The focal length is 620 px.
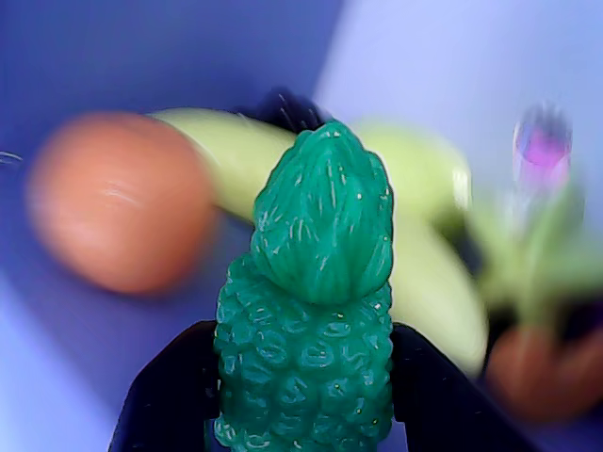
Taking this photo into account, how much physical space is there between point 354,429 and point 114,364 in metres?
0.101

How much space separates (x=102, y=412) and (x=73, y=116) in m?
0.130

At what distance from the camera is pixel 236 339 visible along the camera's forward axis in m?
0.110

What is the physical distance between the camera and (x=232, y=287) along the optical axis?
0.118 m

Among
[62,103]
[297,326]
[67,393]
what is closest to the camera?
[297,326]

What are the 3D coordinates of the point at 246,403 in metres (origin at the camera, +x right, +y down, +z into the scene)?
(-0.014, 0.033, 0.110)

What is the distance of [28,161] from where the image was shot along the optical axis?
240 millimetres

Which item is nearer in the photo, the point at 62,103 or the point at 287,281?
the point at 287,281

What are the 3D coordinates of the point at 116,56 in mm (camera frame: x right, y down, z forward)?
(-86, -69, 251)

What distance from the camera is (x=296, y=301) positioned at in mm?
113

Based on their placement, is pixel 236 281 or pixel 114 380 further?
pixel 114 380

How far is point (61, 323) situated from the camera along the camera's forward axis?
192mm

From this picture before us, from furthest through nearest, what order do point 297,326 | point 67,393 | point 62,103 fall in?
point 62,103, point 67,393, point 297,326

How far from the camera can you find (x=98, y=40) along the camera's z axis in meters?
0.242

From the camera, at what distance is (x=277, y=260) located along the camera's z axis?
0.359ft

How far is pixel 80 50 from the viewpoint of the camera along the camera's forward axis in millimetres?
239

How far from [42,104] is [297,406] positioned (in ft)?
0.606

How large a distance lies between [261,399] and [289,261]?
25 millimetres

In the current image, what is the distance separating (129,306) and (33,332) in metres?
0.031

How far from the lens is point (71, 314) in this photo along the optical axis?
0.195 meters

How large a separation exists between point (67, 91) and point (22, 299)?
0.090 metres

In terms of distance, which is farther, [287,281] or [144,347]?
[144,347]

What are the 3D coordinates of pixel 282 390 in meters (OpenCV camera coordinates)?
(-0.007, 0.029, 0.108)
